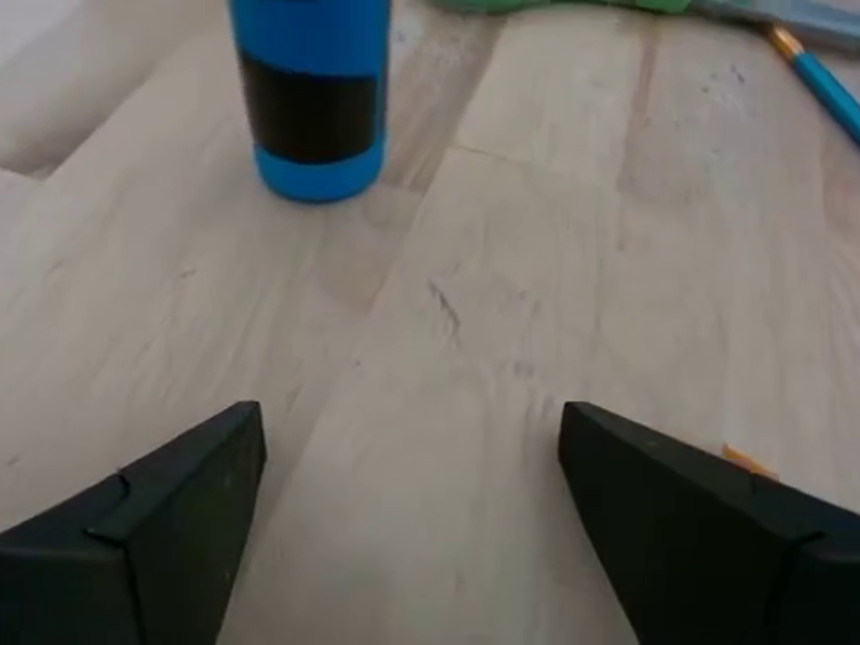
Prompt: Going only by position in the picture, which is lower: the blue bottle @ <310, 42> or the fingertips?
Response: The fingertips are lower in the picture.

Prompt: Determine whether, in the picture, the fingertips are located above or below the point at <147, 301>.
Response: In the picture, the fingertips are below the point at <147, 301>.

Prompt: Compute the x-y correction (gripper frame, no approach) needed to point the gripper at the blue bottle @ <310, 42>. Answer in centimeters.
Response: Go 1.9 cm left and 6.8 cm up.

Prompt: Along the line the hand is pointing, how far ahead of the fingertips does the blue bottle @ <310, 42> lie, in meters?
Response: About 0.028 m, forward only.

